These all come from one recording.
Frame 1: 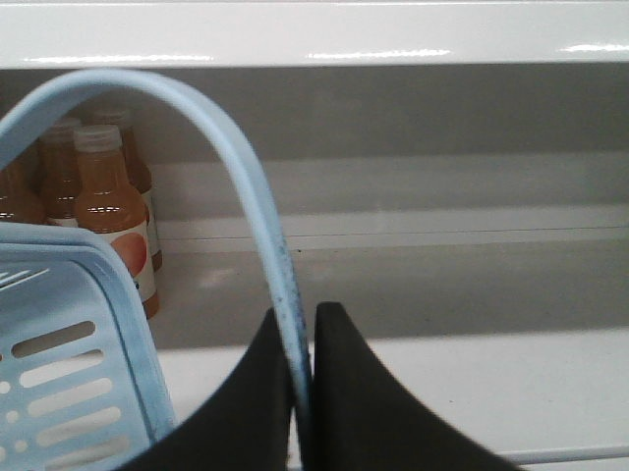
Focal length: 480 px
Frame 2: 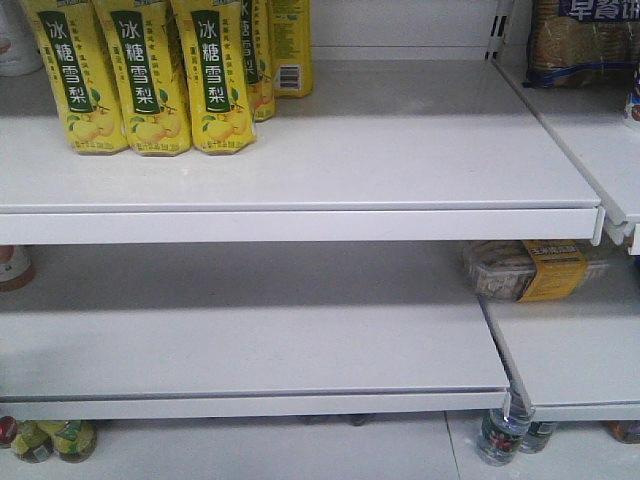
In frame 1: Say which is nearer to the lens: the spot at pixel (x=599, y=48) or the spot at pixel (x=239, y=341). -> the spot at pixel (x=599, y=48)
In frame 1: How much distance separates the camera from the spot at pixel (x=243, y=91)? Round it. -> approximately 56 cm
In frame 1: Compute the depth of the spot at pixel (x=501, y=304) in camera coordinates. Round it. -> approximately 54 cm
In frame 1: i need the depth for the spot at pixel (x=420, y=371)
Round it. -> approximately 43 cm
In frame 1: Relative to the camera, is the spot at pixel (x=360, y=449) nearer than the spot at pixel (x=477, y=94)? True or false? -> true
